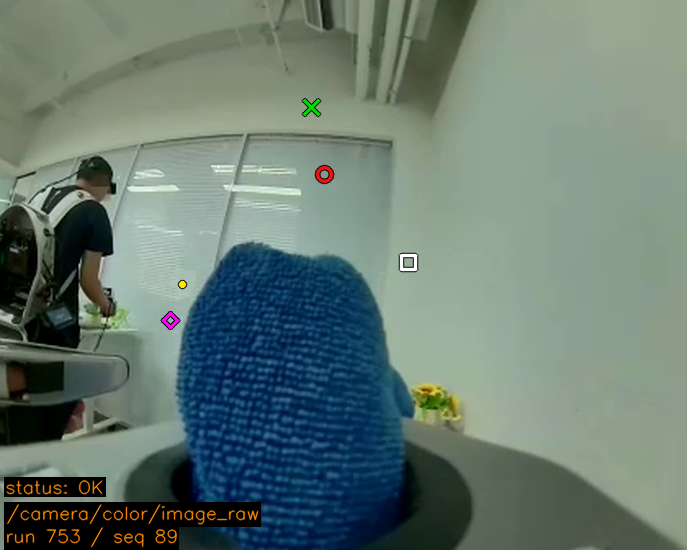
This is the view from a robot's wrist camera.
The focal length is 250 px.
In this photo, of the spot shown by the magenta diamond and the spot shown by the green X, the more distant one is the spot shown by the green X.
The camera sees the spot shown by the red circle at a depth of 1.60m.
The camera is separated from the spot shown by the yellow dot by 1.44m.
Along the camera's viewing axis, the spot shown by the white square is 1.47m out.
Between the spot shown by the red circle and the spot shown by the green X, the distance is 0.60m.
